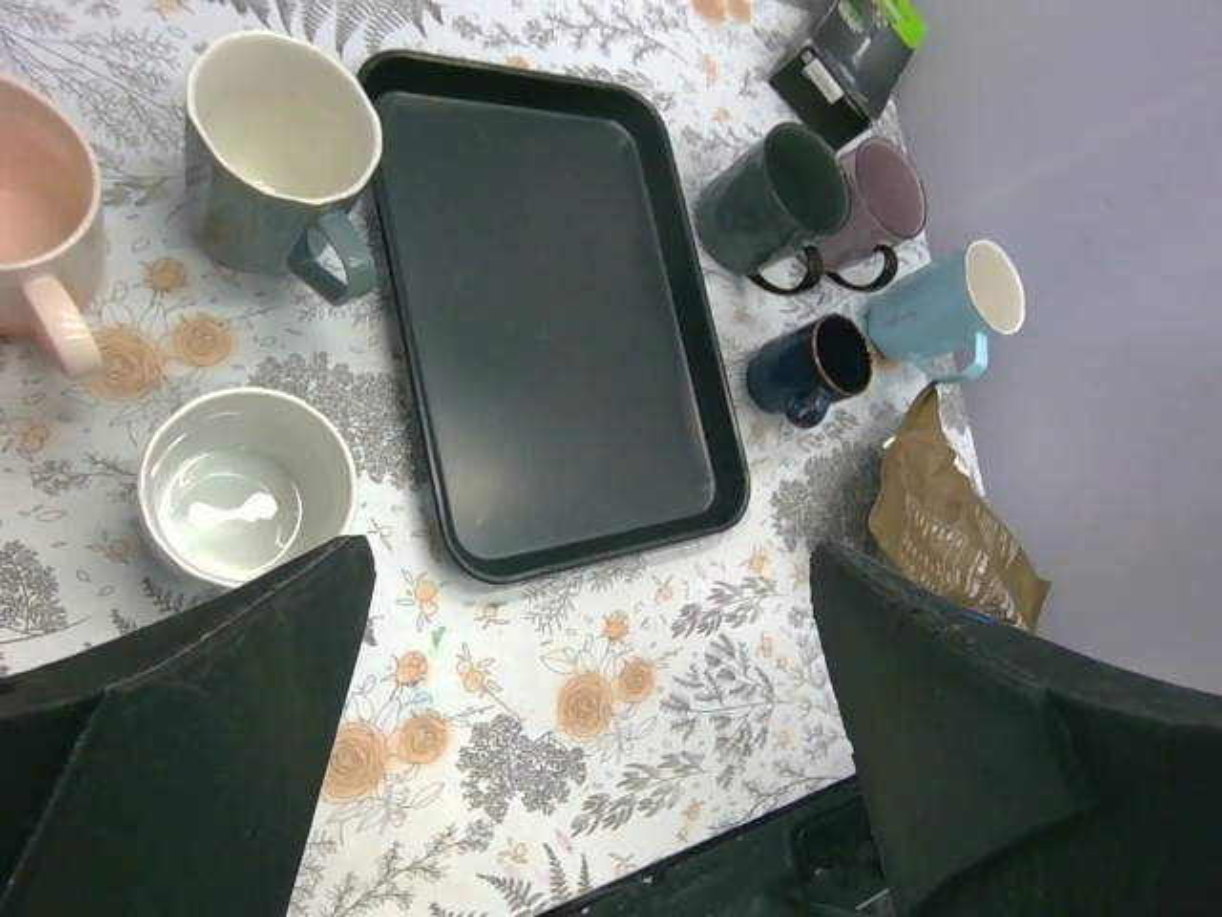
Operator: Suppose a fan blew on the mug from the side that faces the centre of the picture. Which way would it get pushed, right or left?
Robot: left
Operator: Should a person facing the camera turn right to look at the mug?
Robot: yes
